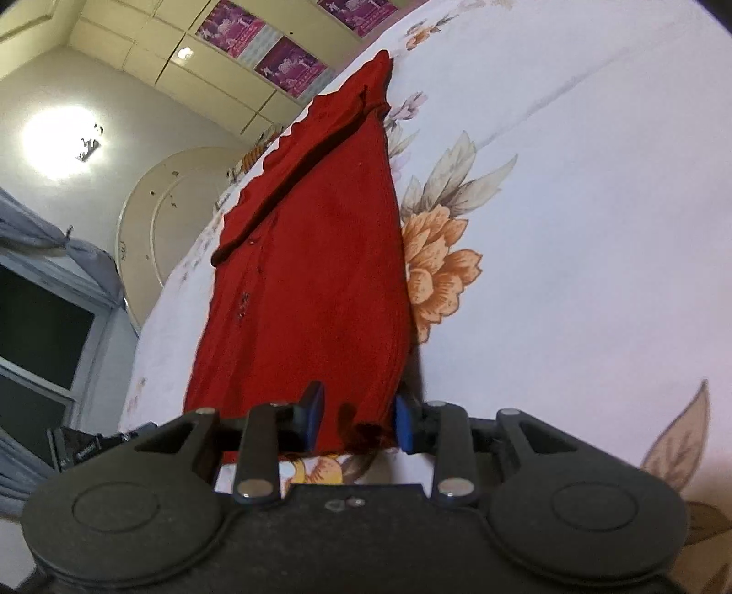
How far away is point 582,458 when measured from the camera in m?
0.061

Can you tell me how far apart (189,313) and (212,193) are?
5.879 ft

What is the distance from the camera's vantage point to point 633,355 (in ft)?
0.289

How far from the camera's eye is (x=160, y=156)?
1894mm

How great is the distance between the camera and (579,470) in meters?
0.057

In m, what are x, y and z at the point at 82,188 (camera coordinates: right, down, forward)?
(-1.614, -0.727, 1.381)

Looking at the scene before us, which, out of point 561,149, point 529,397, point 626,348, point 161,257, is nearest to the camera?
point 626,348

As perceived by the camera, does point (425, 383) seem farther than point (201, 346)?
No

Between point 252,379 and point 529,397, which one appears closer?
point 529,397

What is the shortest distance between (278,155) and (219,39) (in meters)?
2.487

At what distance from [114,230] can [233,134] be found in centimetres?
161.0

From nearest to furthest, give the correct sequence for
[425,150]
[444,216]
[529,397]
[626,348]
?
[626,348]
[529,397]
[444,216]
[425,150]

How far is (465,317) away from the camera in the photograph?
15.2 cm

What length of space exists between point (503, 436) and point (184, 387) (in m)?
0.483

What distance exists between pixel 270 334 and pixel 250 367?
3.5cm

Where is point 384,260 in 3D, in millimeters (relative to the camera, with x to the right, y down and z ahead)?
(15, -33, 205)

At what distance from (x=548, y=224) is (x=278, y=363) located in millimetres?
202

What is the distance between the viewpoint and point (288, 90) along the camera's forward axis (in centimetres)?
233.1

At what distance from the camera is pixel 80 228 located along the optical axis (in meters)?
1.321

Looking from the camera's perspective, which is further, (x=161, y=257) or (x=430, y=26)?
(x=161, y=257)

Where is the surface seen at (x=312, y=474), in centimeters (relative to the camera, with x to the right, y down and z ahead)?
(-2.7, 9.2, 17.7)

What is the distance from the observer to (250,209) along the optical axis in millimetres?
513

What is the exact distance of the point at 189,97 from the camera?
221.4cm
